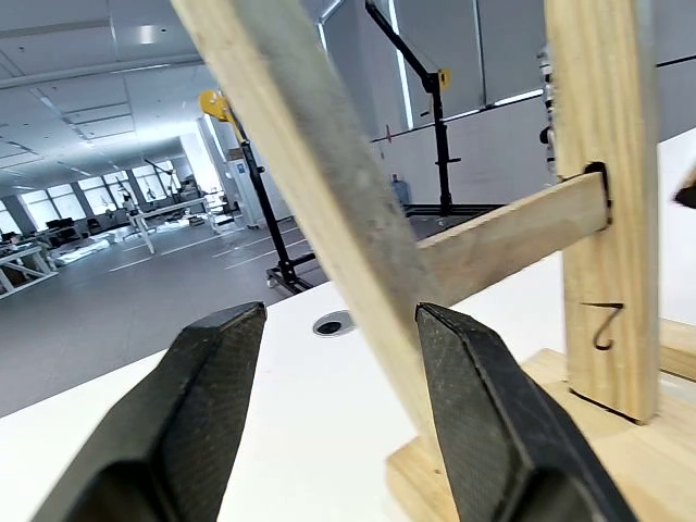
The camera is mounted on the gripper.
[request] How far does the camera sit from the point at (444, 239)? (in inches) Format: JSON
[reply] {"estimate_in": 4.6}
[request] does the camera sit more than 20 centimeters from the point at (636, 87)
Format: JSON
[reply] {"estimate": false}
